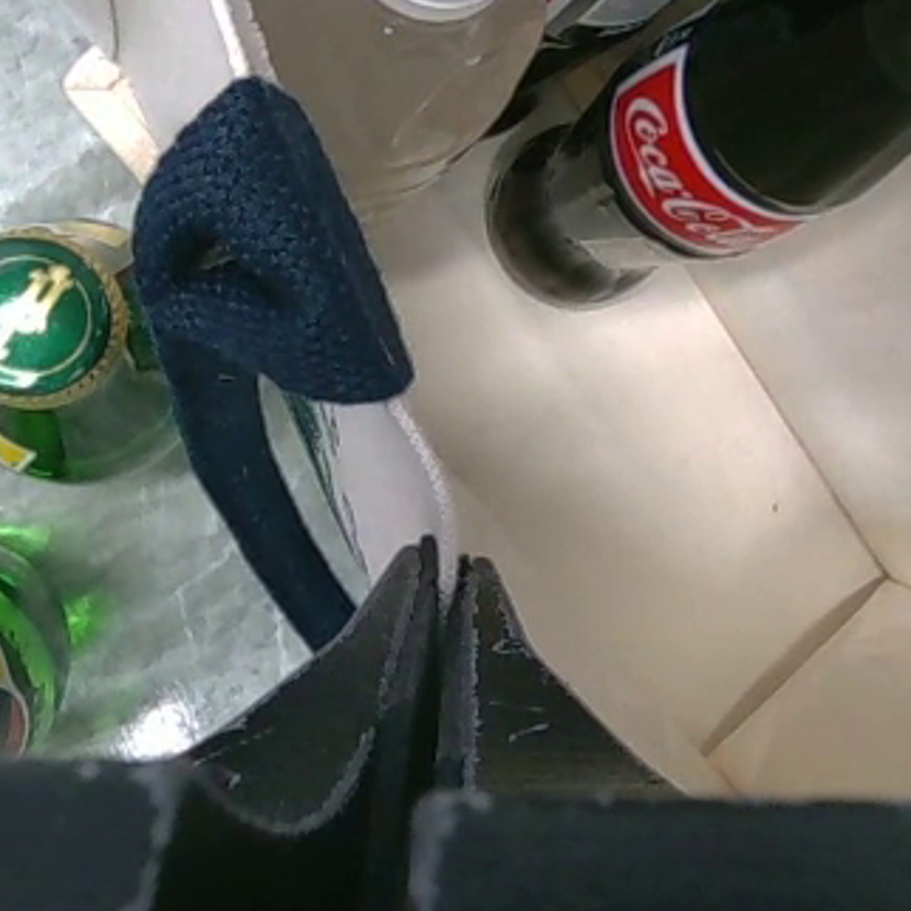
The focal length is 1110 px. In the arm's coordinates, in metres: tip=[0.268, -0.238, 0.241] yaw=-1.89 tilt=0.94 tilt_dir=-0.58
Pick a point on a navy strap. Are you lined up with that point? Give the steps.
Navy strap: at (258, 284)
Spot straight below the gripper: (257, 505)
Error right in the picture ≈ -0.026 m
Error up in the picture ≈ 0.038 m
Picture right, in the arm's axes = (cos(yaw), sin(yaw)) = (cos(-1.89), sin(-1.89)) = (-0.314, -0.949)
Picture up, in the arm's axes = (-sin(yaw), cos(yaw)) = (0.949, -0.314)
Move = error right · picture right + error up · picture up = -0.026 · (-0.314, -0.949) + 0.038 · (0.949, -0.314) = (0.044, 0.013) m
Goal = tip + move = (0.268, -0.238) + (0.044, 0.013) = (0.312, -0.225) m
Distance to move = √(0.044² + 0.013²) = 0.046 m
Lined up (within 0.02 m)? 0.046 ≥ 0.02, so no
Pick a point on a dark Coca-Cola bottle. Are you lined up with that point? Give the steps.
Dark Coca-Cola bottle: at (773, 106)
Spot straight below the gripper: (257, 505)
Error right in the picture ≈ 0.082 m
Error up in the picture ≈ 0.088 m
Picture right, in the arm's axes = (cos(yaw), sin(yaw)) = (cos(-1.89), sin(-1.89)) = (-0.314, -0.949)
Picture up, in the arm's axes = (-sin(yaw), cos(yaw)) = (0.949, -0.314)
Move = error right · picture right + error up · picture up = 0.082 · (-0.314, -0.949) + 0.088 · (0.949, -0.314) = (0.058, -0.105) m
Goal = tip + move = (0.268, -0.238) + (0.058, -0.105) = (0.326, -0.343) m
Distance to move = √(0.058² + (-0.105)²) = 0.120 m
Lined up (within 0.02 m)? 0.120 ≥ 0.02, so no
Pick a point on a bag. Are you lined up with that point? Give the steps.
Bag: at (906, 502)
Spot straight below the gripper: (257, 505)
Error right in the picture ≈ 0.224 m
Error up in the picture ≈ 0.002 m
Picture right, in the arm's axes = (cos(yaw), sin(yaw)) = (cos(-1.89), sin(-1.89)) = (-0.314, -0.949)
Picture up, in the arm's axes = (-sin(yaw), cos(yaw)) = (0.949, -0.314)
Move = error right · picture right + error up · picture up = 0.224 · (-0.314, -0.949) + 0.002 · (0.949, -0.314) = (-0.068, -0.213) m
Goal = tip + move = (0.268, -0.238) + (-0.068, -0.213) = (0.200, -0.451) m
Distance to move = √((-0.068)² + (-0.213)²) = 0.224 m
Lined up (within 0.02 m)? 0.224 ≥ 0.02, so no
